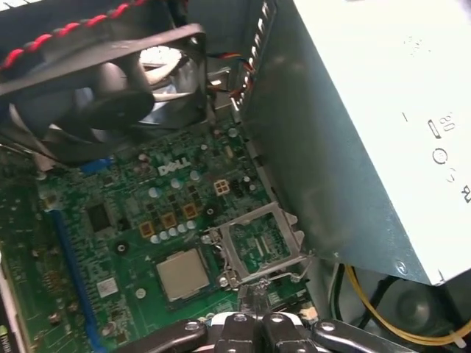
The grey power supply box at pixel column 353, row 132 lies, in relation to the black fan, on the right side of it in the image.
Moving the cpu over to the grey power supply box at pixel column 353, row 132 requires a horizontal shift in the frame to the right.
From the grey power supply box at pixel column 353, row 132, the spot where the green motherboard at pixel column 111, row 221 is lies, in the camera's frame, 14.4 centimeters left, 5.1 centimeters down and 11.7 centimeters forward.
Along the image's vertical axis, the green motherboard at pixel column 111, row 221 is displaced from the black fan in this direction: down.
